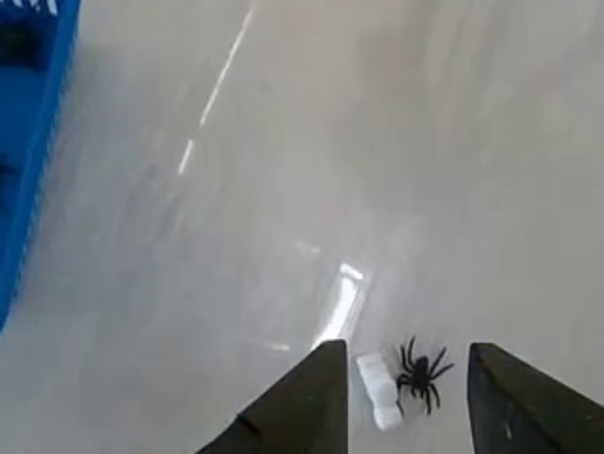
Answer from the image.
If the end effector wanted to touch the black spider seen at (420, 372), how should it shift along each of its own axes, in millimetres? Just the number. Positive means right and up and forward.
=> +20, -91, +155
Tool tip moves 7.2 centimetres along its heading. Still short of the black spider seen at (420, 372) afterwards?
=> Yes.
